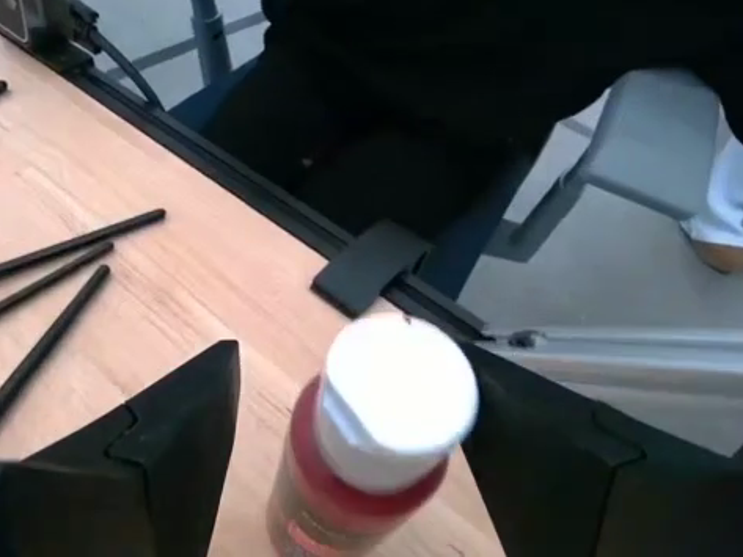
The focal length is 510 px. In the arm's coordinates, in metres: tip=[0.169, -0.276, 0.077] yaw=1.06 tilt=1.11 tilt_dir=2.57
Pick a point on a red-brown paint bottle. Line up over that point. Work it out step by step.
Red-brown paint bottle: at (377, 440)
Spot straight below the gripper: (346, 367)
Offset right in the picture ≈ 0.001 m
Offset up in the picture ≈ -0.025 m
Picture right, in the arm's axes = (cos(yaw), sin(yaw)) = (cos(1.06), sin(1.06)) = (0.489, 0.872)
Picture up, in the arm's axes = (-sin(yaw), cos(yaw)) = (-0.872, 0.489)
Move = offset right × picture right + offset up × picture up = 0.001 × (0.489, 0.872) + (-0.025) × (-0.872, 0.489) = (0.022, -0.011) m
New position = tip + move = (0.169, -0.276) + (0.022, -0.011) = (0.191, -0.287) m
Length of the move = √(0.022² + (-0.011)²) = 0.025 m
Already lined up (within 0.02 m)? 0.025 ≥ 0.02, so no
